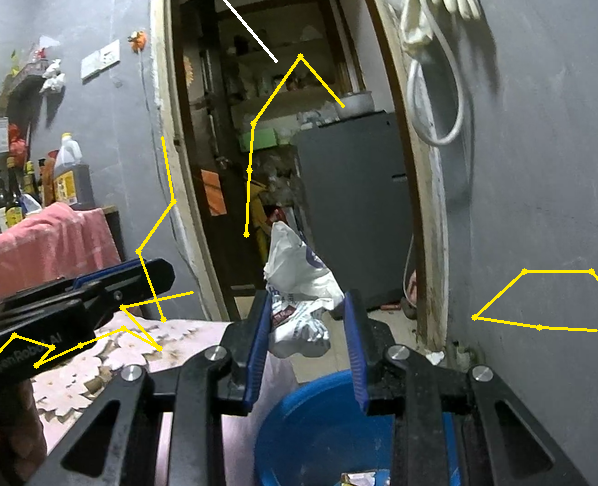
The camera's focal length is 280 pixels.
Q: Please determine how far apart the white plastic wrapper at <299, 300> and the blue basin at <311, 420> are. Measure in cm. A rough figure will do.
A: 36 cm.
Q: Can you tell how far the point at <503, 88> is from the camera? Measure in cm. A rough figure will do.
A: 44 cm.
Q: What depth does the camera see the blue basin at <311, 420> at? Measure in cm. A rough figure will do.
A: 38 cm.
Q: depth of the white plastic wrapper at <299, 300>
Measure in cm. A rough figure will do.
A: 12 cm.
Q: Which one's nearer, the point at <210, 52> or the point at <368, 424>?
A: The point at <368, 424>.
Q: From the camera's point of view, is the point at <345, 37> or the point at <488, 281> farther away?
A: The point at <345, 37>.
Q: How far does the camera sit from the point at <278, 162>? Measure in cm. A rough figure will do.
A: 178 cm.
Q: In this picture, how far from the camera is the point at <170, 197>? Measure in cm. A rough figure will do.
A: 75 cm.
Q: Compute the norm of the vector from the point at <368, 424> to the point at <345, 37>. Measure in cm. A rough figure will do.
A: 212 cm.
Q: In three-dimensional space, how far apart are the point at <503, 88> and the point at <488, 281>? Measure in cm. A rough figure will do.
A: 54 cm.
